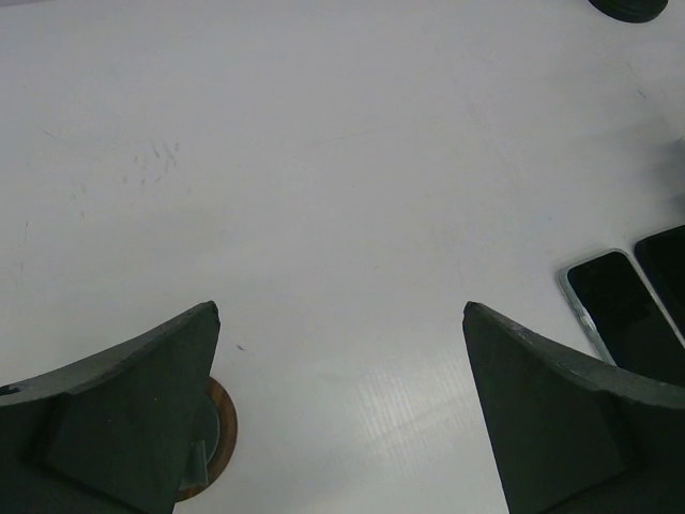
Q1. How far forward of the tool tip is the phone at x=624, y=321, along the tool axis?
1. 113 millimetres
2. 64 millimetres
A1. 1

